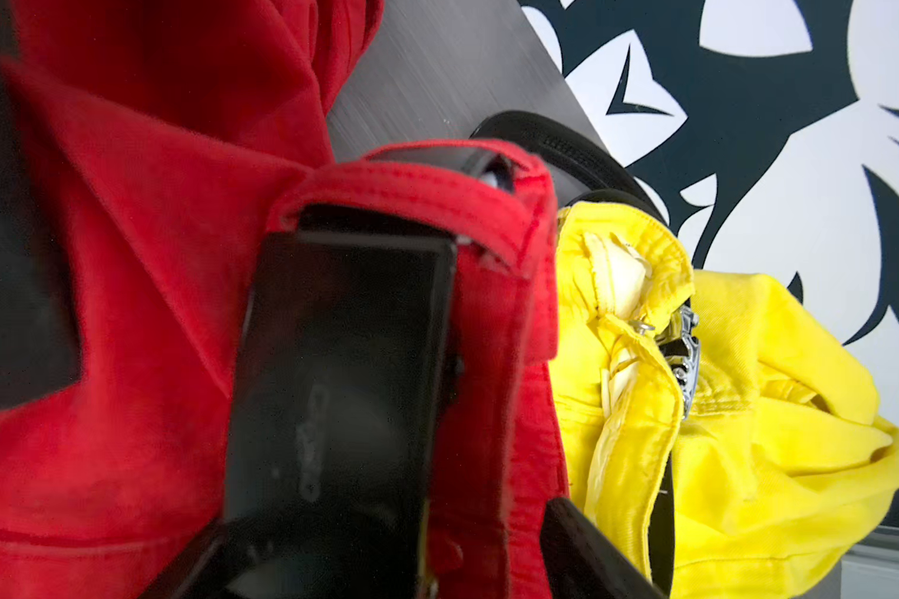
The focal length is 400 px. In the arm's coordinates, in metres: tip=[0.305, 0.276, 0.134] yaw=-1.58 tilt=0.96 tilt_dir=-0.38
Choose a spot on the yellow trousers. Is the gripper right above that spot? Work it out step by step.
Yellow trousers: at (766, 422)
Where the gripper would land: (294, 491)
Error right in the image ~ 0.318 m
Error up in the image ~ 0.042 m
Image right, in the arm's axes = (cos(yaw), sin(yaw)) = (cos(-1.58), sin(-1.58)) = (-0.009, -1.000)
Image up, in the arm's axes = (-sin(yaw), cos(yaw)) = (1.000, -0.009)
Move = error right * image right + error up * image up = 0.318 * (-0.009, -1.000) + 0.042 * (1.000, -0.009) = (0.039, -0.318) m
New position = tip + move = (0.305, 0.276) + (0.039, -0.318) = (0.344, -0.042) m
Distance to move = sqrt(0.039**2 + (-0.318)**2) = 0.320 m
Lined up (within 0.02 m)? 0.320 >= 0.02, so no
